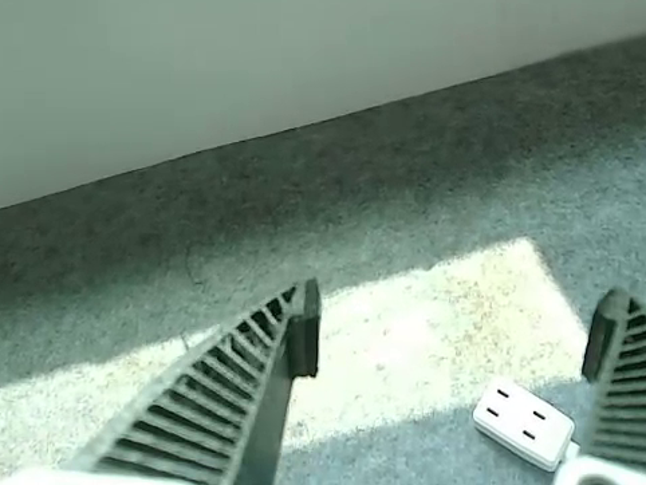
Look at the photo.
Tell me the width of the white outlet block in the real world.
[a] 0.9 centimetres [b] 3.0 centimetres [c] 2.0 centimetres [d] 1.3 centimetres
b
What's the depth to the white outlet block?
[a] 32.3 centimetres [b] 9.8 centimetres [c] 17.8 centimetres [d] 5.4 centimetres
a
